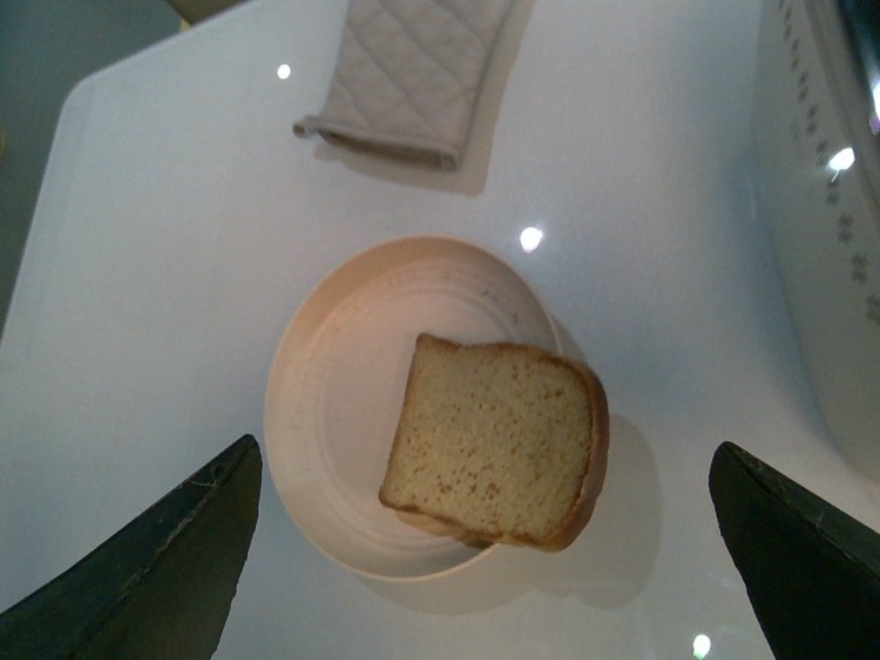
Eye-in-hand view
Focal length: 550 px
Should the jaws be shifted right to match up with the bread?
A. Yes B. No
A
How far is the bread beyond where the jaws currently end, along the gripper axis?
A. 289 millimeters B. 544 millimeters C. 1023 millimeters D. 154 millimeters
D
